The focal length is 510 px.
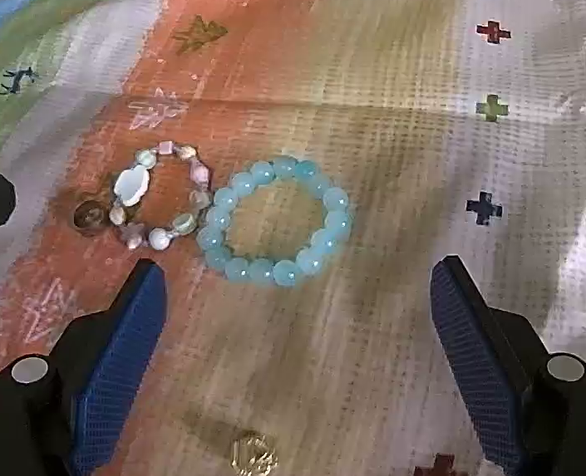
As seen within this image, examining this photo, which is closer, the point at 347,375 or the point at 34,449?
the point at 34,449

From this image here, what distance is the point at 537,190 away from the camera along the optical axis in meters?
0.21

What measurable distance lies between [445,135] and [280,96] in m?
0.09

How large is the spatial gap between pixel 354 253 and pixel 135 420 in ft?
0.39

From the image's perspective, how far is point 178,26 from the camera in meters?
0.32

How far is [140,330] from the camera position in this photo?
0.341ft

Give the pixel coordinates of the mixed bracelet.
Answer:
(160, 199)

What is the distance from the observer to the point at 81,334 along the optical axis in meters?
0.09

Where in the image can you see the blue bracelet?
[277,222]

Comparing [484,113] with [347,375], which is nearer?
[347,375]

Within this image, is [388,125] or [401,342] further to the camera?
[388,125]

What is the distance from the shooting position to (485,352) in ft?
0.29

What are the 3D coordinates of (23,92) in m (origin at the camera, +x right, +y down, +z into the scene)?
(-0.200, -0.099, 0.328)

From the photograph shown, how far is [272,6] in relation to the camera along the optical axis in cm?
31.2

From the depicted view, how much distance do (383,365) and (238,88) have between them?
17.4 cm

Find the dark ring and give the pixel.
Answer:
(90, 217)

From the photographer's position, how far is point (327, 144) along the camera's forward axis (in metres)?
0.25

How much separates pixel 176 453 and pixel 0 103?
28.4cm

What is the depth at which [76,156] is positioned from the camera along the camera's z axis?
0.28 metres

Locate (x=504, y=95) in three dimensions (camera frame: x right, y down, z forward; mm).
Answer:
(107, -69, 235)

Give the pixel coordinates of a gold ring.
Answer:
(254, 453)
